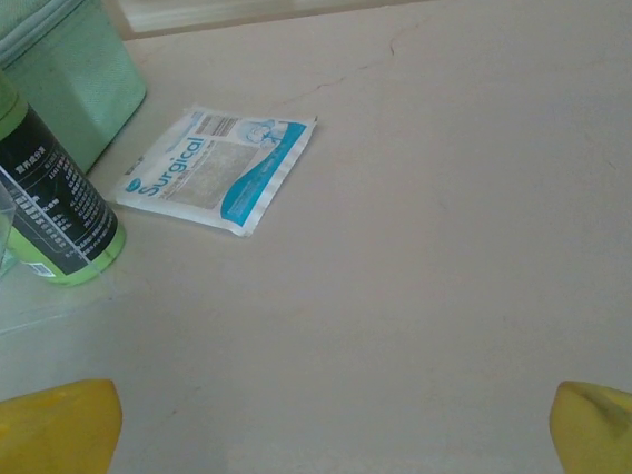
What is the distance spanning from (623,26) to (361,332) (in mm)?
296

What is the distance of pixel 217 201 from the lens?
0.243 meters

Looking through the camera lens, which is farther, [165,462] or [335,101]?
[335,101]

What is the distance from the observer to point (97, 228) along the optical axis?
0.223 meters

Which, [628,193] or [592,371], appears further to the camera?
[628,193]

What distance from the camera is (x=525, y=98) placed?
0.266 meters

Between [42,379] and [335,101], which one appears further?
[335,101]

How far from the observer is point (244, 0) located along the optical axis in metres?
0.406

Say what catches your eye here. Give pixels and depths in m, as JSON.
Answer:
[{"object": "green bottle", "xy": [42, 196], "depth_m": 0.194}, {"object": "flat Surgical packet", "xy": [215, 168], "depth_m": 0.264}]

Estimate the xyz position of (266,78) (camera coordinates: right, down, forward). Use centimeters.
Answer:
(-3.7, -12.0, 33.4)

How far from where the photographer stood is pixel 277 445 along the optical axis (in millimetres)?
160

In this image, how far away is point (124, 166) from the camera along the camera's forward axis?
0.959 ft

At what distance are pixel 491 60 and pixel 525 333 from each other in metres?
0.208

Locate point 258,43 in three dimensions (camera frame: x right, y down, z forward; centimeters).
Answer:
(-4.8, -16.3, 37.3)

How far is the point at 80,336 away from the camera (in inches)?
8.22

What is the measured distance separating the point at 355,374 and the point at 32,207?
0.512 ft

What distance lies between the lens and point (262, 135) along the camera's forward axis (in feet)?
0.903

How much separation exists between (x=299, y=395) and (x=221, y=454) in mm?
36
